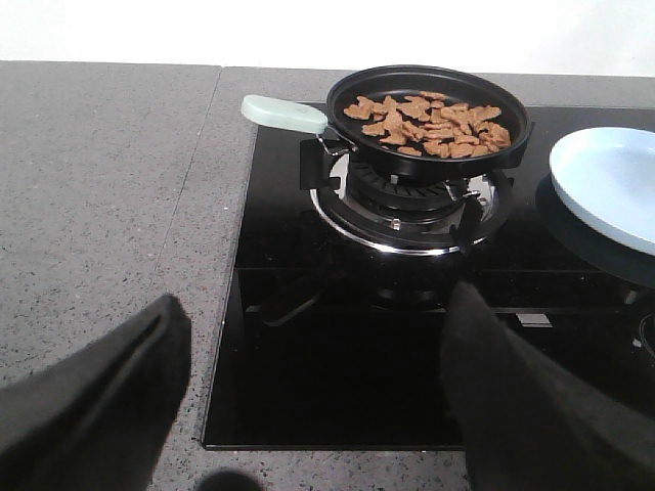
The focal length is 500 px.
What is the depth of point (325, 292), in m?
0.38
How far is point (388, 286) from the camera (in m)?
0.38
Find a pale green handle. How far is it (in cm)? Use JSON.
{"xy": [267, 112], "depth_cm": 33.5}
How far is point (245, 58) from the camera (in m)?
0.67
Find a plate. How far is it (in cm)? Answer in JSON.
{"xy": [601, 166], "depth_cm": 49.2}
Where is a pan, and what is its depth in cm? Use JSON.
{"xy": [399, 81], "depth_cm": 47.6}
